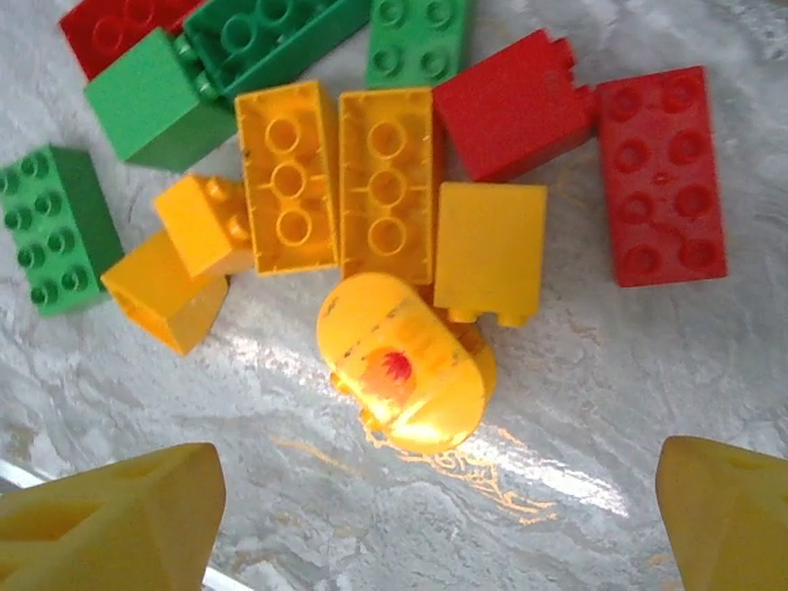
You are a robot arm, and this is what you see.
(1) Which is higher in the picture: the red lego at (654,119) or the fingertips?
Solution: the red lego at (654,119)
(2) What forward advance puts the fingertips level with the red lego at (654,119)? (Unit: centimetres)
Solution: about 9.3 cm
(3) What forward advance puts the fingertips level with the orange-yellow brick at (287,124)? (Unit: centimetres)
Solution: about 11.7 cm
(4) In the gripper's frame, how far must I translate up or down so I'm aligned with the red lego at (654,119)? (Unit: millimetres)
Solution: up 44 mm
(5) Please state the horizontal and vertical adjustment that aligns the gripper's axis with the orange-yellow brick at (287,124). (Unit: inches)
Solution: left 2.0 in / up 1.5 in
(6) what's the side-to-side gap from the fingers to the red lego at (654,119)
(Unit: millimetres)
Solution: right 66 mm
